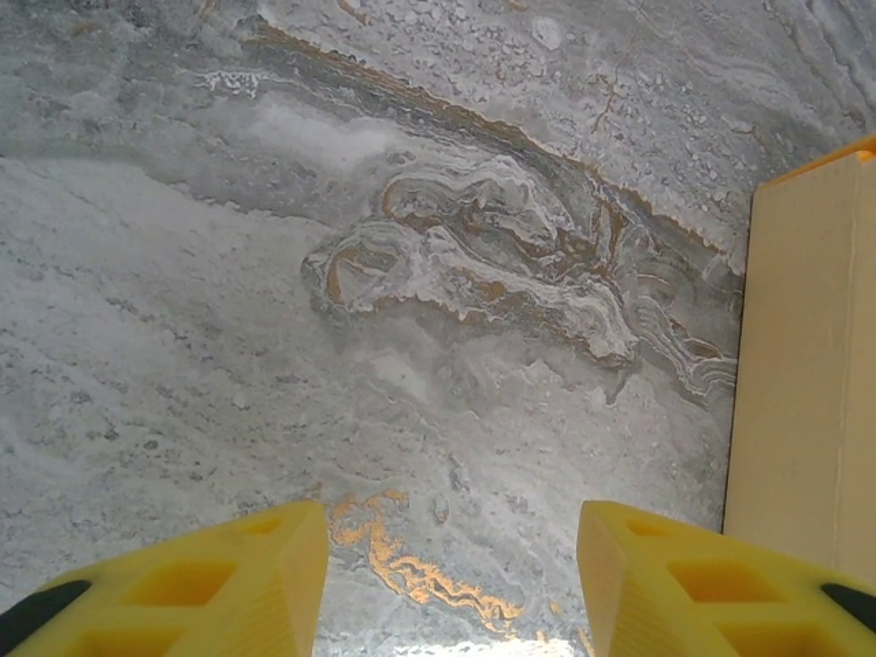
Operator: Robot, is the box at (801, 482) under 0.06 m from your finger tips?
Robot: no
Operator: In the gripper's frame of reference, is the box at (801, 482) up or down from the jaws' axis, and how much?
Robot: 0.037 m down
